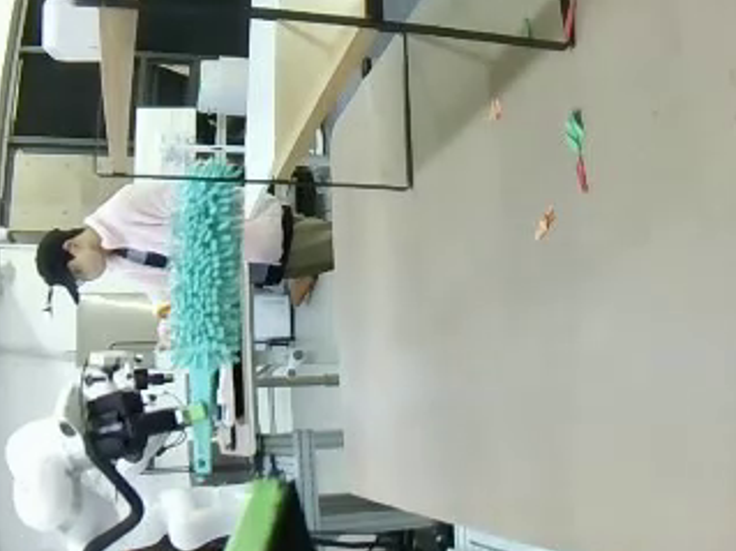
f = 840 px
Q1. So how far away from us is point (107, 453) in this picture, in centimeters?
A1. 112 centimeters from the camera.

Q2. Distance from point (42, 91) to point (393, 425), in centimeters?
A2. About 560 centimeters.

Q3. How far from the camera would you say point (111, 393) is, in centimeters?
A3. Estimated at 113 centimeters.

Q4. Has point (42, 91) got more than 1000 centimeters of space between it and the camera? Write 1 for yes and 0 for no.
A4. 0

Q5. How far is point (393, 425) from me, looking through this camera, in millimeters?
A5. Around 1050 millimeters.

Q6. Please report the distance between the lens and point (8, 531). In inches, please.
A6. Looks like 219 inches.

